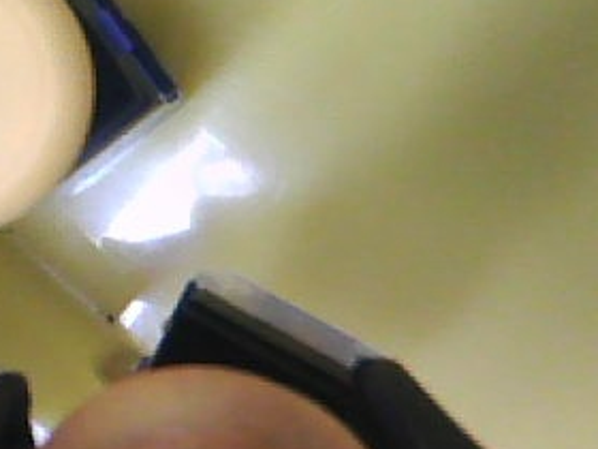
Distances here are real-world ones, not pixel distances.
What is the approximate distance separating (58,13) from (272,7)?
7.6 centimetres

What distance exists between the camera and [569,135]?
209mm

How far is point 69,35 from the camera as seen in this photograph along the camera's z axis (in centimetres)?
13.9

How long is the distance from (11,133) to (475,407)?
0.12 m

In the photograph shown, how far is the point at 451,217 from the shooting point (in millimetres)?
211

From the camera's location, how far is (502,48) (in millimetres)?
208

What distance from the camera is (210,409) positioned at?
0.10 metres

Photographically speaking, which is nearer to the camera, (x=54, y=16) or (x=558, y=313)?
(x=54, y=16)

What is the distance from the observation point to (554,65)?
208mm

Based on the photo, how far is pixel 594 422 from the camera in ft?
0.70

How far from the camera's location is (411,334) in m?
0.21

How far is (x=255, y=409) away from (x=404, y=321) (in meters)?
0.12

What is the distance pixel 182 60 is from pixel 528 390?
9.4cm

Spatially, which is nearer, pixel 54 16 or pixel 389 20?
pixel 54 16

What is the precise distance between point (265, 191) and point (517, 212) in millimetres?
49

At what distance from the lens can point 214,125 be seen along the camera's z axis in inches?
8.29

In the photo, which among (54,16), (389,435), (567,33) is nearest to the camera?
(389,435)

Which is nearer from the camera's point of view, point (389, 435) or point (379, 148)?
point (389, 435)

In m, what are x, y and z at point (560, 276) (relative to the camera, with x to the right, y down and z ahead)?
(0.050, 0.010, 0.211)

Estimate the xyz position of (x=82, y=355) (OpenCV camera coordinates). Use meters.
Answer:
(-0.043, 0.026, 0.207)

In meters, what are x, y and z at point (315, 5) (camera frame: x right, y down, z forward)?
(0.003, -0.043, 0.208)

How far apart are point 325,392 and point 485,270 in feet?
0.32

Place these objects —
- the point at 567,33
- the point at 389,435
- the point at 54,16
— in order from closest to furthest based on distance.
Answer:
1. the point at 389,435
2. the point at 54,16
3. the point at 567,33
